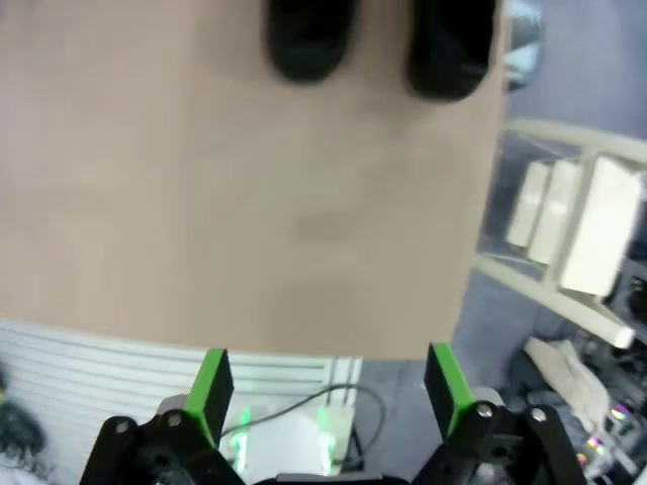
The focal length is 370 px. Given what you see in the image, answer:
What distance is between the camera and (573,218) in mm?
677

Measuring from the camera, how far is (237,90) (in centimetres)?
32.7

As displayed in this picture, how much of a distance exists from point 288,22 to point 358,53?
0.111 m

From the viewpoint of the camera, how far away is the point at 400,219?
38.3cm

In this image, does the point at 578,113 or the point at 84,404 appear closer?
the point at 84,404

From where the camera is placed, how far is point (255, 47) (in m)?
0.316

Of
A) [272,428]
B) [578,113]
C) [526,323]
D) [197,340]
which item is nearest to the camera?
[197,340]

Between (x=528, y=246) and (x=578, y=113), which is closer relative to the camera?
(x=528, y=246)

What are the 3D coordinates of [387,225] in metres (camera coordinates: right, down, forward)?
(0.067, -0.024, 0.383)

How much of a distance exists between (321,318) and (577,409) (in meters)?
1.386

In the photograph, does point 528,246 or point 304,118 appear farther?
point 528,246

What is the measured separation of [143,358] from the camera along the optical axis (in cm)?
55.0

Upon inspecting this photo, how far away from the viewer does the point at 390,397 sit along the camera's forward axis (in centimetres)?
160.1

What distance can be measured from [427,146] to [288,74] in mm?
158

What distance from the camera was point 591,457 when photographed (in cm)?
151.8

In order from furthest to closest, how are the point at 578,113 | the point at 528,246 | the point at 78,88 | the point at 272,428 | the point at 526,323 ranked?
the point at 526,323
the point at 578,113
the point at 528,246
the point at 272,428
the point at 78,88

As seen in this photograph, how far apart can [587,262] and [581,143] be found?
0.267 m

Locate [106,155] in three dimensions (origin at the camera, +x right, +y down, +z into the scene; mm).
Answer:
(-225, -97, 329)

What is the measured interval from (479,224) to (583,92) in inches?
56.34

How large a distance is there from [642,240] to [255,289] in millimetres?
2087

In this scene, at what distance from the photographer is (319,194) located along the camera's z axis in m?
0.366

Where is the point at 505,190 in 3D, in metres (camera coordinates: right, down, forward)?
(0.714, -0.228, 1.314)

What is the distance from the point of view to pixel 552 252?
93.3 cm
